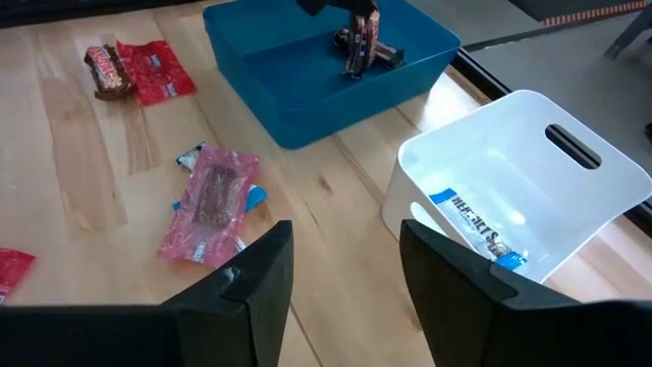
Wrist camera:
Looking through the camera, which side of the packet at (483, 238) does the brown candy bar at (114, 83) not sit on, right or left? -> Right
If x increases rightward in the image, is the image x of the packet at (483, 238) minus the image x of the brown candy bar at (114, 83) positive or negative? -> Positive
